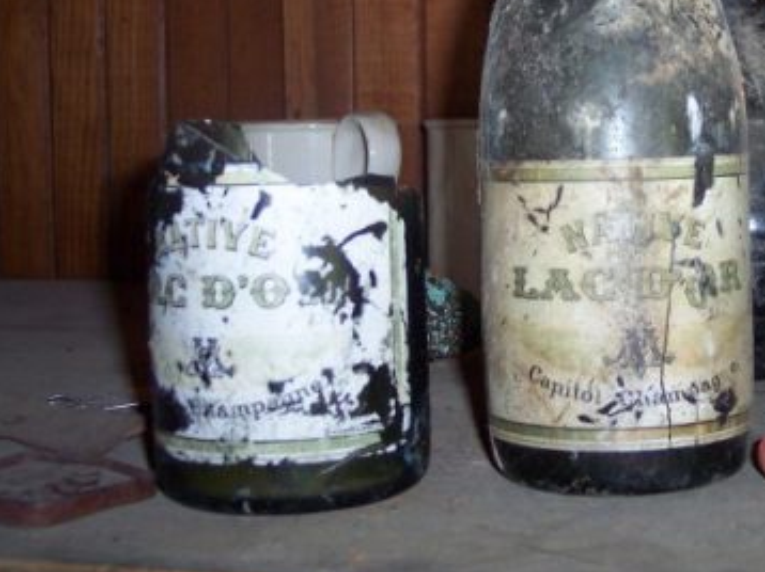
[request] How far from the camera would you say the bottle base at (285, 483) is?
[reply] Approximately 64.8 cm.
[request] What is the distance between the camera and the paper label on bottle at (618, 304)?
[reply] Approximately 65.9 cm.
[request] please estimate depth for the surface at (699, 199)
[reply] Approximately 66.7 cm.
